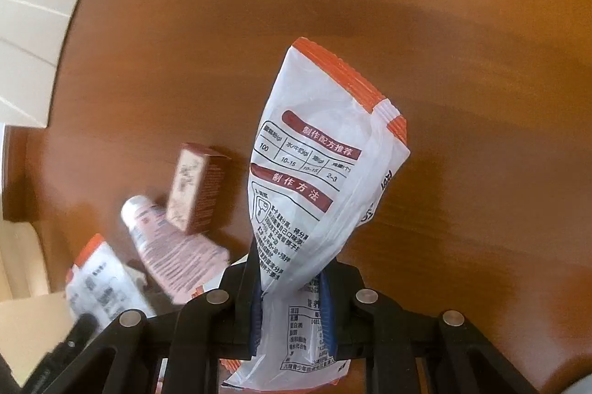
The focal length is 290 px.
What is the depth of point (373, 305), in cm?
7.6
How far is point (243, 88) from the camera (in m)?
0.26
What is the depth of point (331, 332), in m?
0.07
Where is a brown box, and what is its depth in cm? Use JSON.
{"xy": [200, 168], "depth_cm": 22.1}
